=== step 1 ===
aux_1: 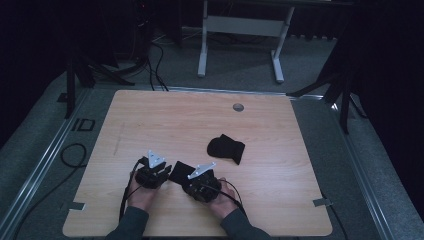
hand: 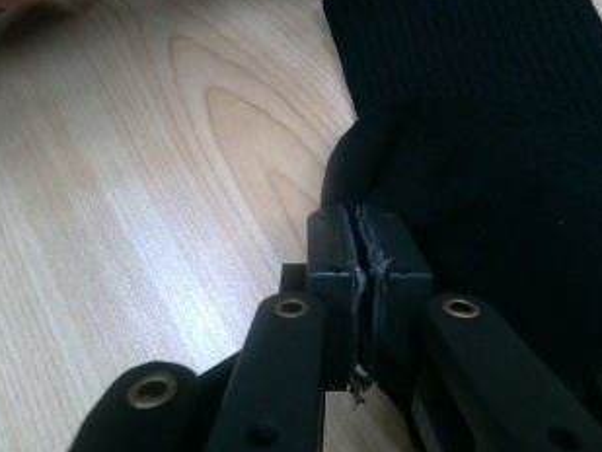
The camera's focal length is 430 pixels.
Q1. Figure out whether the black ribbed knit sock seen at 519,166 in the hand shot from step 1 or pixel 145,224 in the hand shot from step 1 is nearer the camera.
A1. Looking at pixel 145,224 in the hand shot from step 1 and the black ribbed knit sock seen at 519,166 in the hand shot from step 1, what sits nearer the lens is the black ribbed knit sock seen at 519,166 in the hand shot from step 1.

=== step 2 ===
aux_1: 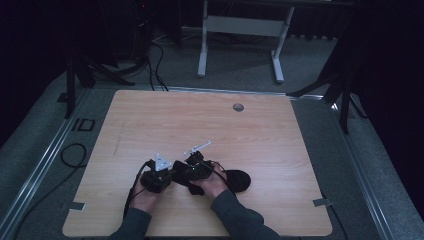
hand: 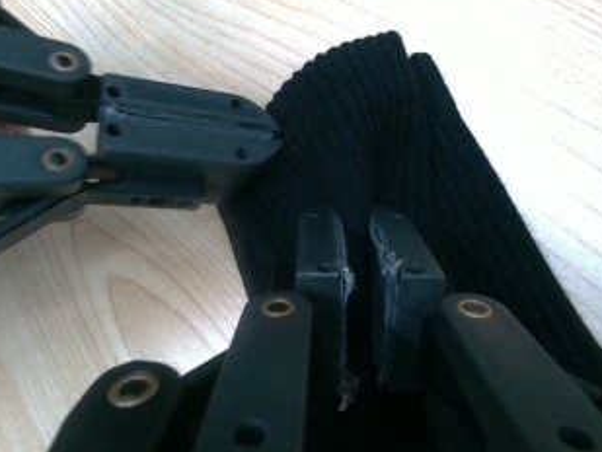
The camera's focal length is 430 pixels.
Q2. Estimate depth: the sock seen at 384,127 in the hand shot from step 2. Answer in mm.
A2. The depth of the sock seen at 384,127 in the hand shot from step 2 is 98 mm.

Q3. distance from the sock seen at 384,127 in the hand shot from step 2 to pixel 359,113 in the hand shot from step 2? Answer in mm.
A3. The vector from the sock seen at 384,127 in the hand shot from step 2 to pixel 359,113 in the hand shot from step 2 has a length of 7 mm.

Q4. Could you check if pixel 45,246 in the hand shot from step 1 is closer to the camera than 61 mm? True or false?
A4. False

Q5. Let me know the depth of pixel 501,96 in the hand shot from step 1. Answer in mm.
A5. The estimated depth of pixel 501,96 in the hand shot from step 1 from the camera is 117 mm.

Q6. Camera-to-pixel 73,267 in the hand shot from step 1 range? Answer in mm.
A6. Looking through the camera, pixel 73,267 in the hand shot from step 1 is about 127 mm away.

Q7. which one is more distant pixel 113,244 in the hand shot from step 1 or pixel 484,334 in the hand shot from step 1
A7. Between pixel 113,244 in the hand shot from step 1 and pixel 484,334 in the hand shot from step 1, the one lying at greater depth is pixel 113,244 in the hand shot from step 1.

